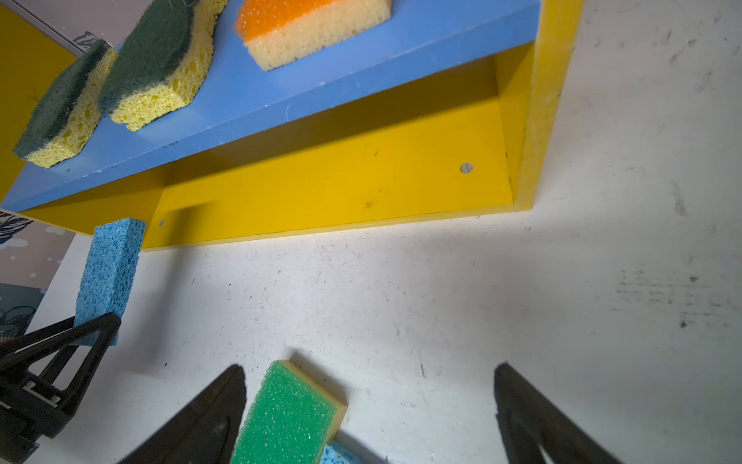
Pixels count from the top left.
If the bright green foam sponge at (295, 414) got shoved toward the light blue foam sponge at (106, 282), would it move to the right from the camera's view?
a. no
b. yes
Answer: a
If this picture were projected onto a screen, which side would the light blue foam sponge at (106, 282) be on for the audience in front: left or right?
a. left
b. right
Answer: a
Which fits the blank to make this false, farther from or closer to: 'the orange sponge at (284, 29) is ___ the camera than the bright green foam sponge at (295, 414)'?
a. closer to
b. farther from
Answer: b
